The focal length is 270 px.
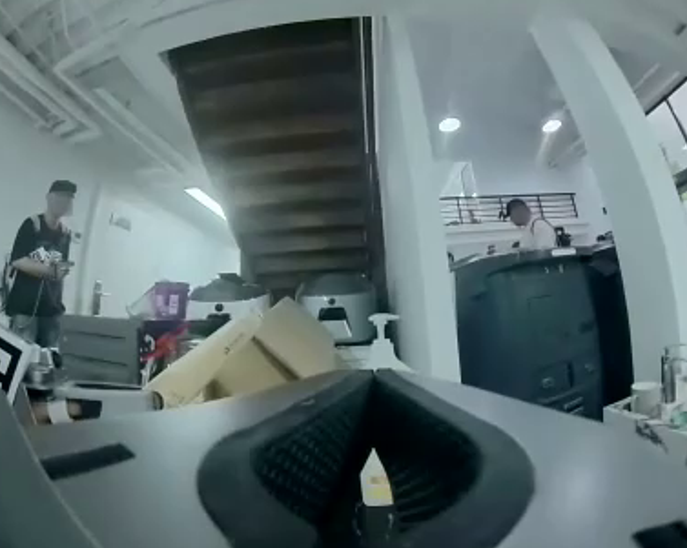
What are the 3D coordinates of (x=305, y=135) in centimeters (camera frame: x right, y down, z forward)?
(-29.8, -99.6, 184.7)

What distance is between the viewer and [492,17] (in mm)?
1015

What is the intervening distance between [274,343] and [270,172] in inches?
68.74

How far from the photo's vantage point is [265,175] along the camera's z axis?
6.996 feet

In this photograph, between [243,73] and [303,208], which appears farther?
[303,208]

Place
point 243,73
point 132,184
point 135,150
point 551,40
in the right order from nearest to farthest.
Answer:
point 551,40
point 243,73
point 135,150
point 132,184

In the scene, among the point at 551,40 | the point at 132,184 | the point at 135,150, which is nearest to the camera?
the point at 551,40

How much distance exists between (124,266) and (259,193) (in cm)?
180.9

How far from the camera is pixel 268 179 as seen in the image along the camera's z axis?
2.182 metres

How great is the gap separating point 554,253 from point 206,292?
6.122 feet

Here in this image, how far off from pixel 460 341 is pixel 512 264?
39.8cm

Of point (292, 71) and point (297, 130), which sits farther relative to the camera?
point (297, 130)

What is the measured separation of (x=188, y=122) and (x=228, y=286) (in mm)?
1221

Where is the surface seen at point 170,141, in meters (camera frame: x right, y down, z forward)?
(-1.672, -1.192, 2.235)

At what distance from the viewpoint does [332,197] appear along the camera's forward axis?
7.428ft

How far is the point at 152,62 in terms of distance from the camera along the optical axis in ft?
4.328

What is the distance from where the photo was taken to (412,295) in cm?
114.5

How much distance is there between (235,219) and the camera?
2515 mm

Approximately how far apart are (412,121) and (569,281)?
0.918 metres

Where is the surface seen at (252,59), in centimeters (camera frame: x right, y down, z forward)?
(-62.6, -134.2, 142.3)

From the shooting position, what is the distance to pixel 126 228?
2.686 metres

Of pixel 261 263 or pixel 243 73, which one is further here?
pixel 261 263

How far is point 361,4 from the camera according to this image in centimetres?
104.2
